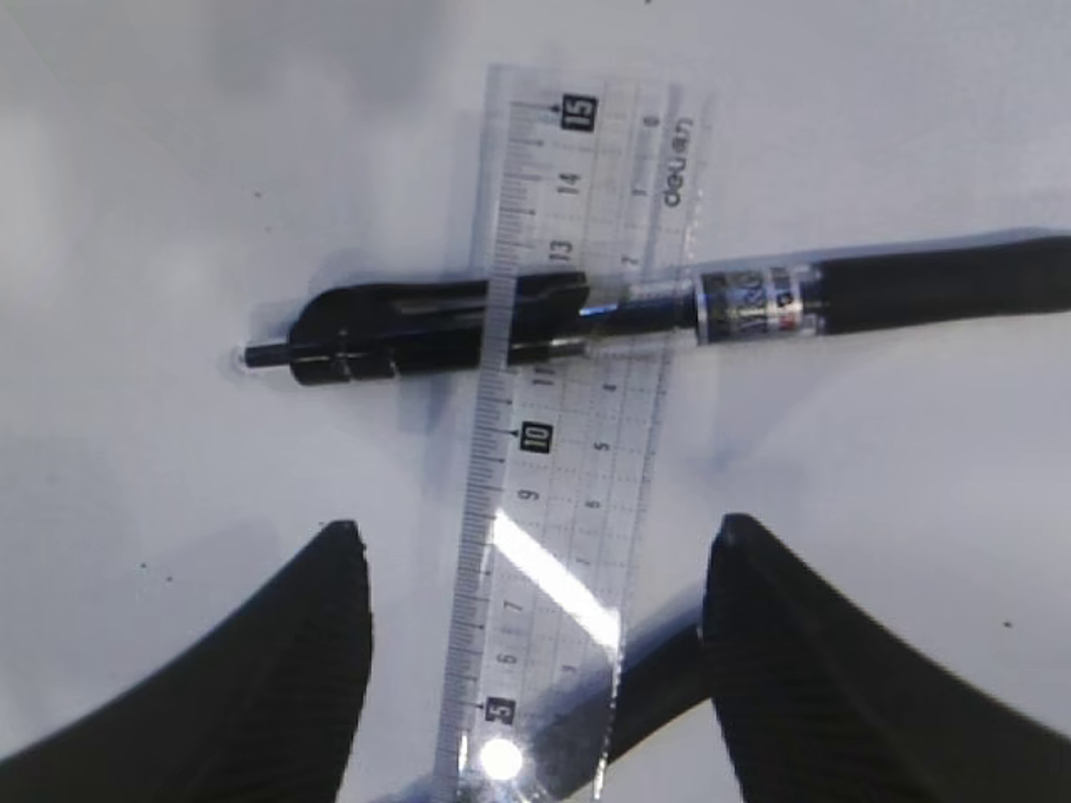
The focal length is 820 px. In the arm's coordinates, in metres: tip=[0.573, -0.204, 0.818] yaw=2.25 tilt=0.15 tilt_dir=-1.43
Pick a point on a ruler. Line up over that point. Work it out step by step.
Ruler: at (563, 435)
Spot straight below the gripper: (539, 497)
Offset right in the image: about 0.003 m
Offset up in the image: about 0.010 m
Image right, in the arm's axes = (cos(yaw), sin(yaw)) = (cos(2.25), sin(2.25)) = (-0.628, 0.778)
Image up, in the arm's axes = (-sin(yaw), cos(yaw)) = (-0.778, -0.628)
Move = offset right * image right + offset up * image up = 0.003 * (-0.628, 0.778) + 0.010 * (-0.778, -0.628) = (-0.010, -0.004) m
Target = tip + move = (0.573, -0.204) + (-0.010, -0.004) = (0.563, -0.208) m
Distance to move = sqrt((-0.010)^2 + (-0.004)^2) = 0.011 m
Lined up already (within 0.02 m)? 0.011 < 0.02, so yes
